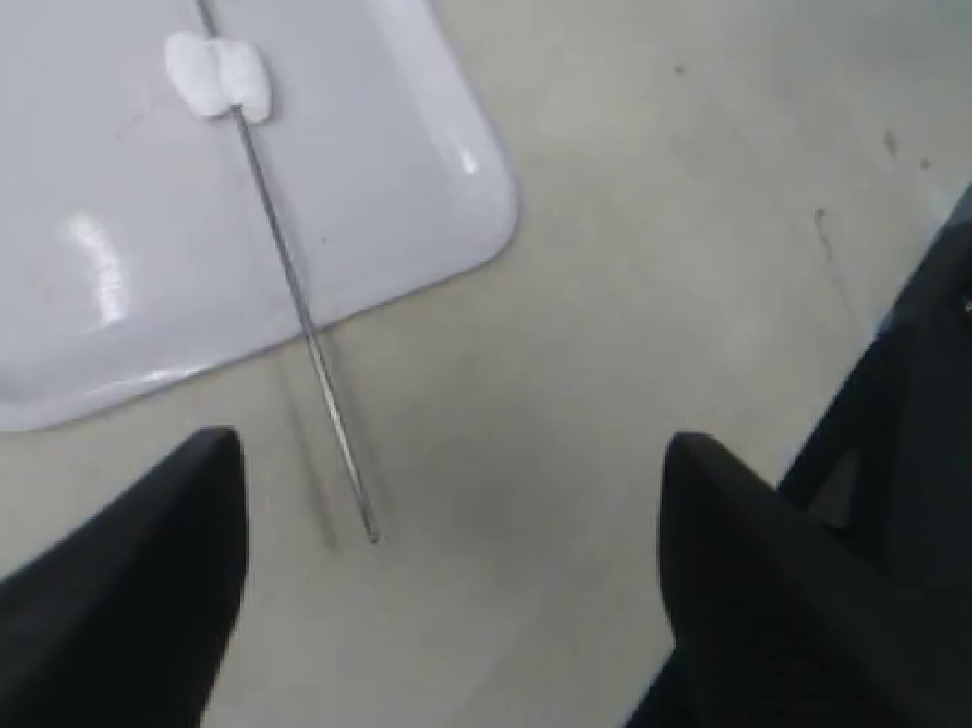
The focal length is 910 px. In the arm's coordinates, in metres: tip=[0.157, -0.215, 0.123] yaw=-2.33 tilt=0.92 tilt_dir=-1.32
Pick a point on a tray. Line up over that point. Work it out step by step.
Tray: at (67, 250)
Going straight down, the gripper lands at: (148, 547)
Offset right in the picture ≈ -0.028 m
Offset up in the picture ≈ 0.069 m
Picture right, in the arm's axes = (cos(yaw), sin(yaw)) = (cos(-2.33), sin(-2.33)) = (-0.688, -0.725)
Picture up, in the arm's axes = (-sin(yaw), cos(yaw)) = (0.725, -0.688)
Move = offset right × picture right + offset up × picture up = -0.028 × (-0.688, -0.725) + 0.069 × (0.725, -0.688) = (0.069, -0.027) m
Goal = tip + move = (0.157, -0.215) + (0.069, -0.027) = (0.226, -0.242) m
Distance to move = √(0.069² + (-0.027)²) = 0.074 m
Already lined up (within 0.02 m)? 0.074 ≥ 0.02, so no
